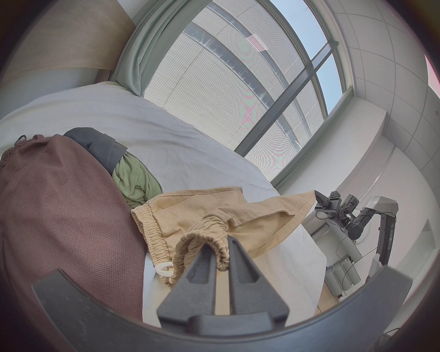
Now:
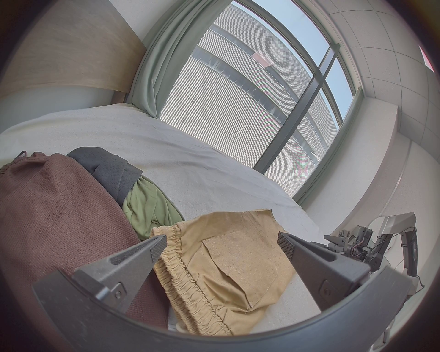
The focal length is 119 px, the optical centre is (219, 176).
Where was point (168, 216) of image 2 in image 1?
[148, 183]
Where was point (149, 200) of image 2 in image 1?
[133, 171]
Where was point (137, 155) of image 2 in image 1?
[122, 134]
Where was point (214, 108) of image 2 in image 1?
[200, 88]
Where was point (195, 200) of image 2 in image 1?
[172, 174]
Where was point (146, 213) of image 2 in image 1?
[131, 180]
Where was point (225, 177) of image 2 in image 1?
[203, 156]
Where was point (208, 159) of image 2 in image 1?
[189, 138]
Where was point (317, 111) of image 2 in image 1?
[307, 102]
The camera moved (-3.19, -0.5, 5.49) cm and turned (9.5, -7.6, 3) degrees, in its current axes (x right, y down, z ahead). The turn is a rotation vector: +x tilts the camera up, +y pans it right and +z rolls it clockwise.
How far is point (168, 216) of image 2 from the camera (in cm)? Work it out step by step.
Same point in image 1: (148, 183)
Lens distortion: too large to triangulate
Estimated depth ≈ 17.7 cm
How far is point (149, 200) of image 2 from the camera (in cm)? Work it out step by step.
Same point in image 1: (133, 171)
Lens distortion: too large to triangulate
Estimated depth ≈ 17.4 cm
